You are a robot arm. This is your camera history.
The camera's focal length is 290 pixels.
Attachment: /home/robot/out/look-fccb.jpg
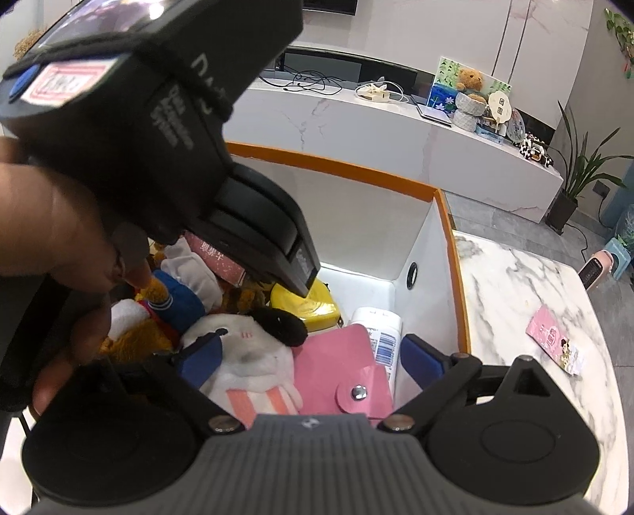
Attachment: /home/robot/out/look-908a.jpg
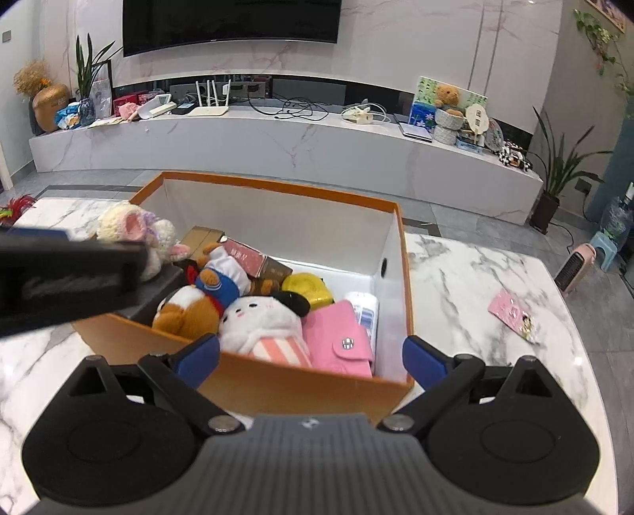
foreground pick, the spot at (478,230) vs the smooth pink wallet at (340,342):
The smooth pink wallet at (340,342).
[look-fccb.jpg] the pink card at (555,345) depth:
10.1 in.
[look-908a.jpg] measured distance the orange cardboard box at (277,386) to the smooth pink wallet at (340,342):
3.7 in.
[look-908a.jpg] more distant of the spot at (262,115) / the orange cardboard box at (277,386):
The spot at (262,115).
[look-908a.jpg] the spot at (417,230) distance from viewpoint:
47.7 in.
